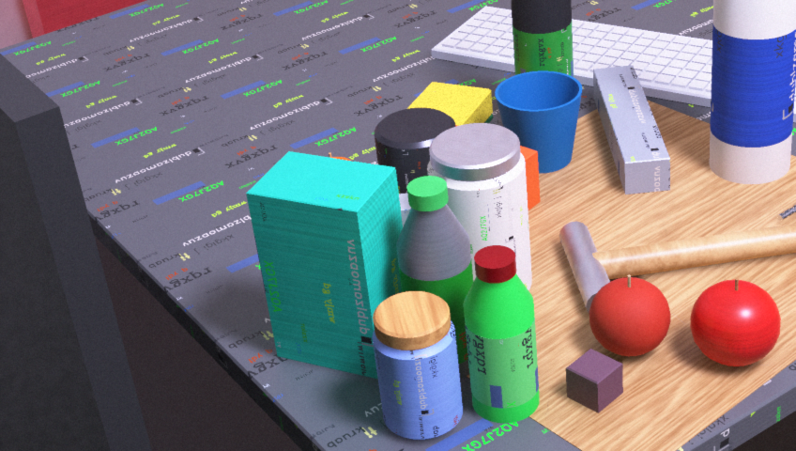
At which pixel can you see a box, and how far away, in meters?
(327, 256), 1.019 meters

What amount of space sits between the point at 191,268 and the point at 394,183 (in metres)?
0.286

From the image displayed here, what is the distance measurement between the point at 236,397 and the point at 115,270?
0.583 meters

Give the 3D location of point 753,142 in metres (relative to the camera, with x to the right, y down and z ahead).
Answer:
(0.330, -0.077, 1.232)

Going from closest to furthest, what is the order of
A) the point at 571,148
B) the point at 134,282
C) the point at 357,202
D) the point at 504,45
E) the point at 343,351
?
the point at 357,202 → the point at 343,351 → the point at 571,148 → the point at 504,45 → the point at 134,282

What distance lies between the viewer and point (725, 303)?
1.008 meters

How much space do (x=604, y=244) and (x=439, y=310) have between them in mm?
280

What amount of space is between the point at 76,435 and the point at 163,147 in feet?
2.470

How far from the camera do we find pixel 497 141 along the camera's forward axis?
1082mm

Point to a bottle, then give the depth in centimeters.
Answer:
(501, 339), 96.6 centimeters

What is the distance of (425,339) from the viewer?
0.951 m

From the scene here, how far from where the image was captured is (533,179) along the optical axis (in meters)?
1.248

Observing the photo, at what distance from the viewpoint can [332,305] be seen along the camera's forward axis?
1046 millimetres

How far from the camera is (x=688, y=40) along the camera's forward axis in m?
1.493

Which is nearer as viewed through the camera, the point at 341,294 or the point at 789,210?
the point at 341,294

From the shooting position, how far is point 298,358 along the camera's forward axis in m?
1.097

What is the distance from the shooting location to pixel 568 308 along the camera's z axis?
1122 millimetres

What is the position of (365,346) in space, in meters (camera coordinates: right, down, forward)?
(-0.026, 0.096, 1.054)

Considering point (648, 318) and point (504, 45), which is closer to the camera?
point (648, 318)
